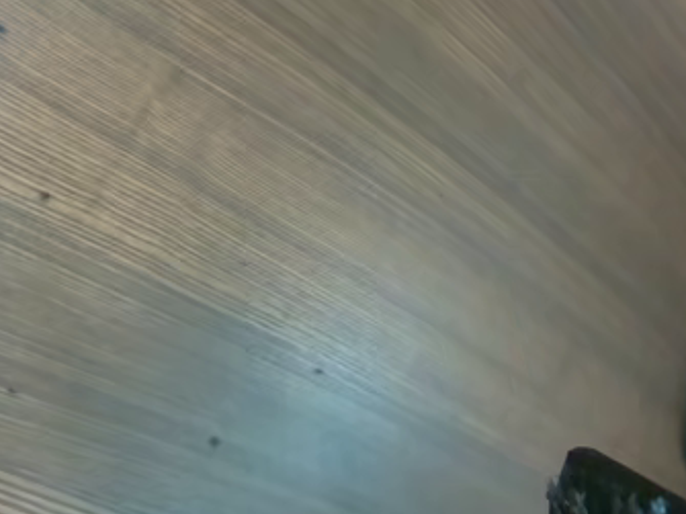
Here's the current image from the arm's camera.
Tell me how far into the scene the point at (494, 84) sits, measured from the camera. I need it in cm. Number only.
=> 45.5
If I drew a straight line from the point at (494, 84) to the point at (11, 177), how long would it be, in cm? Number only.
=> 31.1
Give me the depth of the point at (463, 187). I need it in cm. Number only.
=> 45.4
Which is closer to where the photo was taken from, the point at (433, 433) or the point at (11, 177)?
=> point at (11, 177)
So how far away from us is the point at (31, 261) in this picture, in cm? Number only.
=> 30.7
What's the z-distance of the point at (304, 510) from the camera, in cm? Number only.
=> 42.2
